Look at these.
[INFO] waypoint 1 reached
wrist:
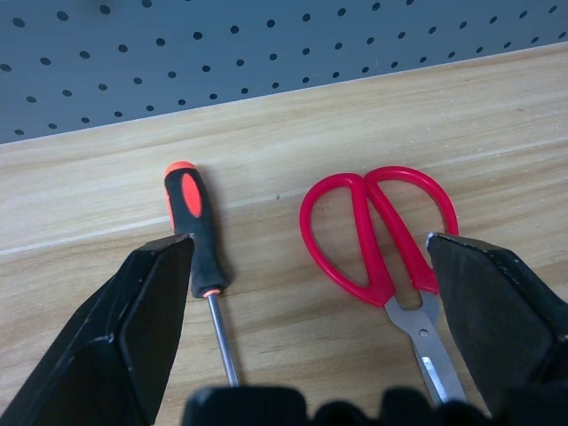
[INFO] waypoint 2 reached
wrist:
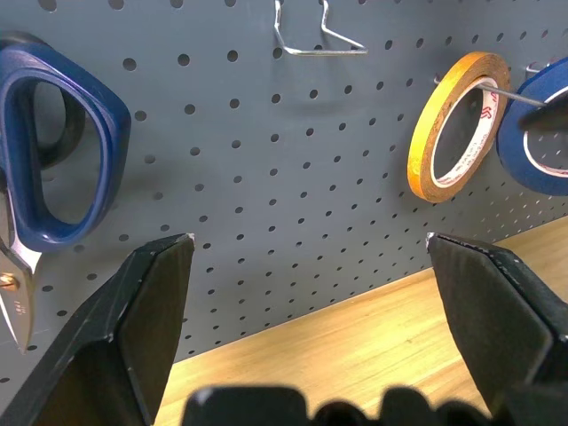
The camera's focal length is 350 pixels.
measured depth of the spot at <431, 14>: 20.9 cm
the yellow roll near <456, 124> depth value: 27.2 cm
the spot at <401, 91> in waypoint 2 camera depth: 23.4 cm
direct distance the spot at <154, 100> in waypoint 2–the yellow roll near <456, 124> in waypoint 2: 22.5 cm
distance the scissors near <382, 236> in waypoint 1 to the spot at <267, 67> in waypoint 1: 14.7 cm
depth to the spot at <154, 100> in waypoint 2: 17.1 cm
